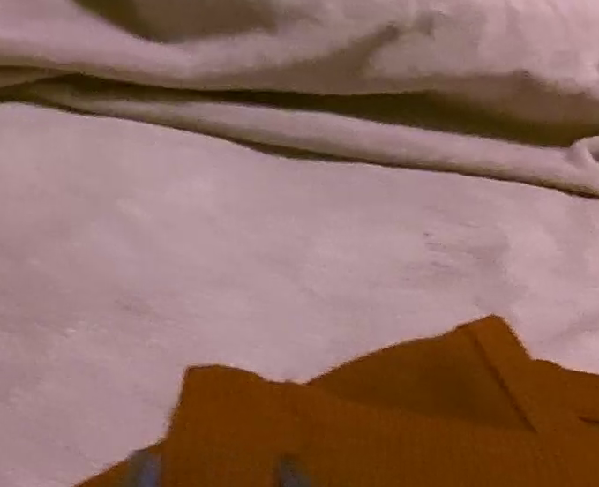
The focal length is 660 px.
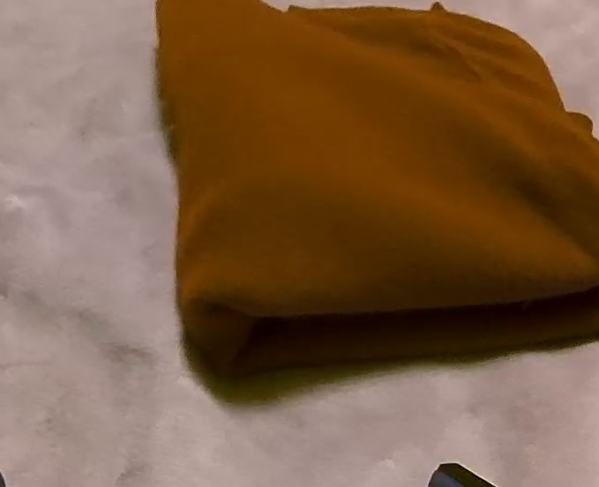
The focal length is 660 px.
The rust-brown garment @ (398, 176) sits 27 cm from the camera.
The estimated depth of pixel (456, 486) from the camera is 12 cm.
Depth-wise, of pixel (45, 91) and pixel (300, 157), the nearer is pixel (300, 157).
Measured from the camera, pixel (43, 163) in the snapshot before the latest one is 31 cm away.
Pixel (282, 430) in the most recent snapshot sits 26 cm from the camera.
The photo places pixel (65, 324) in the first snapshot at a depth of 23 cm.
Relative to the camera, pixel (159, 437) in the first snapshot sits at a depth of 20 cm.
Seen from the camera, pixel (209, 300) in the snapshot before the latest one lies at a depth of 26 cm.
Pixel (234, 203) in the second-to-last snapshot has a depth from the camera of 31 cm.
